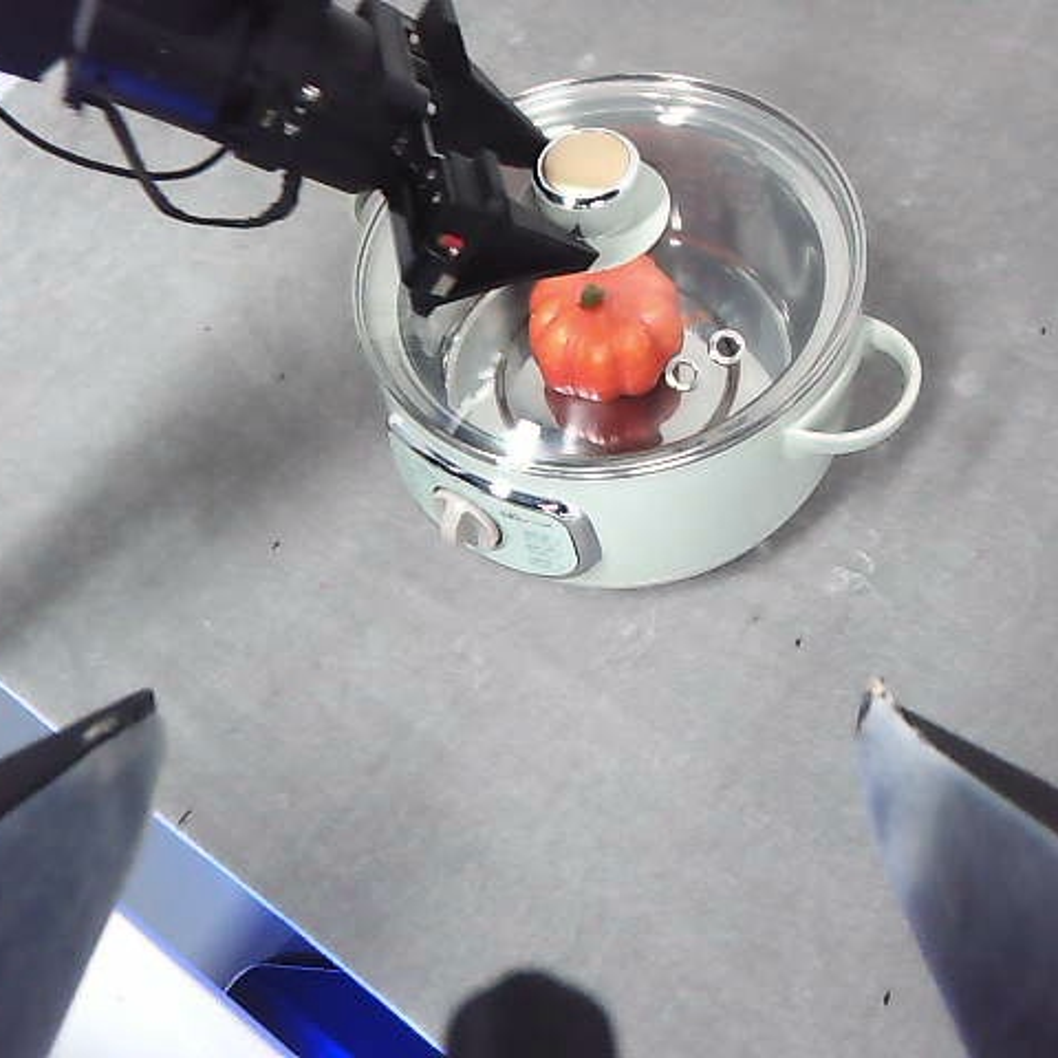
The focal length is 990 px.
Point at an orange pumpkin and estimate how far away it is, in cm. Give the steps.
Pixel: (607, 329)
Edge pixels: (532, 351), (680, 316)
Size in the image = √((680 - 532)² + (351 - 316)²) = 152 px
Real size ≈ 7.6 cm
Distance = focal length · real size / size in the image = 990 · 7.6 / 152 = 49.5 cm
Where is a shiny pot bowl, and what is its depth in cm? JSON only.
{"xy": [635, 490], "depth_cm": 42.5}
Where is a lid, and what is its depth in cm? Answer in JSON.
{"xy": [719, 214], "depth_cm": 52.5}
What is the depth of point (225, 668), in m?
0.55
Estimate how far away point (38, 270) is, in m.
0.72
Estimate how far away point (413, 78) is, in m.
0.38
